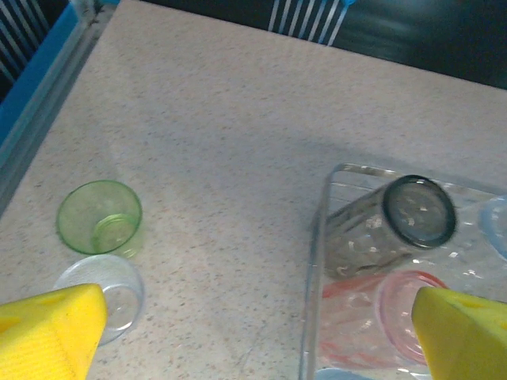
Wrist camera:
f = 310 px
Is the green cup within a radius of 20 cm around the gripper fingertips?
No
